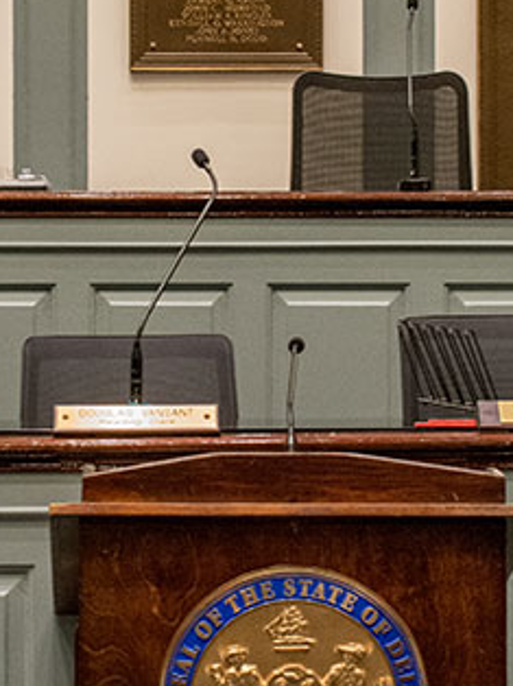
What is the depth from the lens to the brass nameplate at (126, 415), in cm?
243.8
